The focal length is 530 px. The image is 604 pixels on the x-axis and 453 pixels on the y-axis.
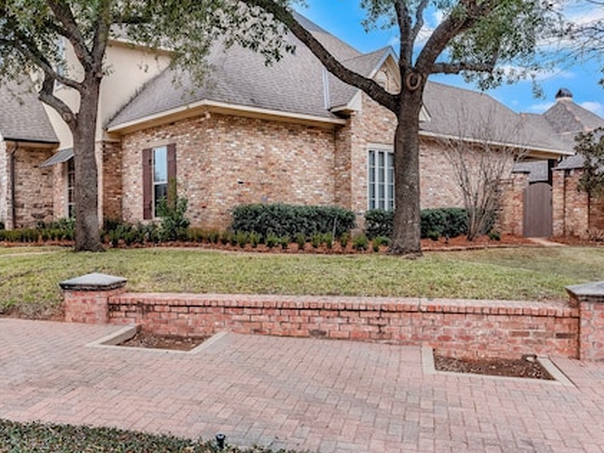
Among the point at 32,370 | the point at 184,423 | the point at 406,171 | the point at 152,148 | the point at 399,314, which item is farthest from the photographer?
the point at 152,148

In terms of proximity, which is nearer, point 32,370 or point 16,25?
point 32,370

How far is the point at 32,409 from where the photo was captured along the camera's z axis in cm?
398

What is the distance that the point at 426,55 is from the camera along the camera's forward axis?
10424 mm

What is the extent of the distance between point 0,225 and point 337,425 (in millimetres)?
17299

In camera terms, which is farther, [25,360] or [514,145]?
[514,145]

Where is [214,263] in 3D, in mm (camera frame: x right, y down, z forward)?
(-1564, 650, 9372)

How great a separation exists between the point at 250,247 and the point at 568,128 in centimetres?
2474

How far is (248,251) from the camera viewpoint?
12135mm

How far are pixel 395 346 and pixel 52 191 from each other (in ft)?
50.3

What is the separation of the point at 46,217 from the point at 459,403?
16.9 m

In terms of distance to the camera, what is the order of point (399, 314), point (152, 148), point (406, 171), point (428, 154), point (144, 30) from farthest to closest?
point (428, 154), point (152, 148), point (144, 30), point (406, 171), point (399, 314)

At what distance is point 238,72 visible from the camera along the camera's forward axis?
14894 mm

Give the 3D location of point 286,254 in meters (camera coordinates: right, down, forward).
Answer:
(-0.34, 0.58, 11.03)

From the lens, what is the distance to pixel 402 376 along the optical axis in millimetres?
5185

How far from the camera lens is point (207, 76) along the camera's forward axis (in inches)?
543

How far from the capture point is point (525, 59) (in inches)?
452

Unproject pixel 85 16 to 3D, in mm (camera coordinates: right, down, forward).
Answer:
(-4610, -4469, 11014)

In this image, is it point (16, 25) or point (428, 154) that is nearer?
point (16, 25)

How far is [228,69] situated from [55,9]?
490 cm

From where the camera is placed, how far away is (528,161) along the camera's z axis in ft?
79.7

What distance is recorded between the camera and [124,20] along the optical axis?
11836mm

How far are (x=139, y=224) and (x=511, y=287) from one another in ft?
35.8
